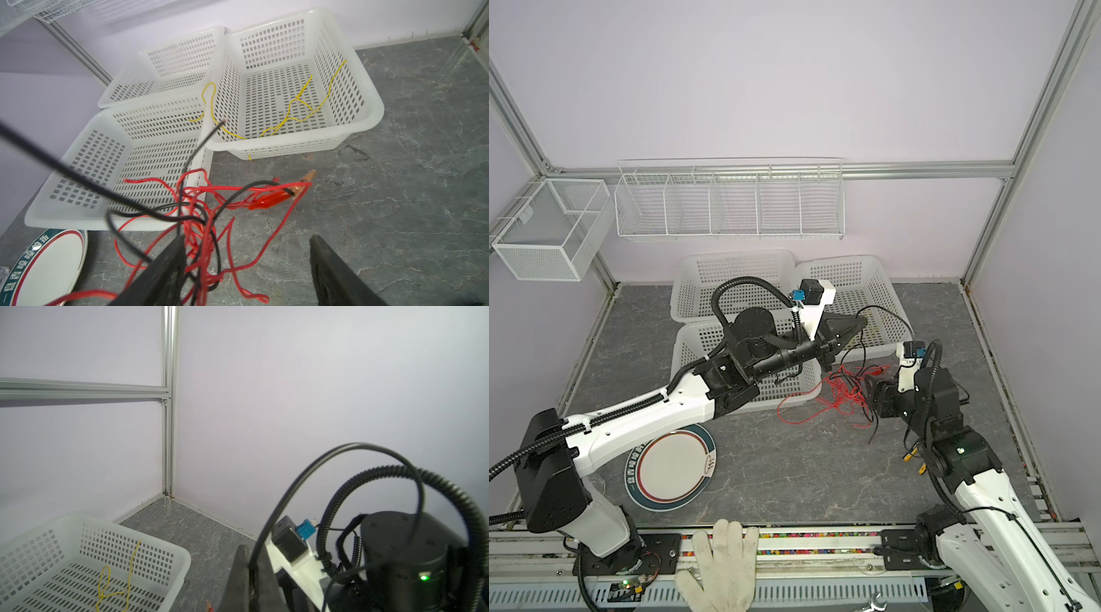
From the gripper's perspective, how far above or below its aim is the white basket at pixel (370, 87)? A rough figure will do. Use a full sentence. -> Relative to where the jaws point in the wrist view, the white basket at pixel (370, 87) is 49 millimeters up.
How far is the white basket at pixel (370, 87) laterally from where the fingertips are? A rough figure will do. Use a full sentence. -> The side-to-side move that centers the gripper on the white basket at pixel (370, 87) is 177 millimeters right.
What advance is still needed to bring the fingertips level with the white basket at pixel (370, 87)? A rough figure will do. Use a full sentence. -> The axial distance from the jaws to the white basket at pixel (370, 87) is 188 millimeters.
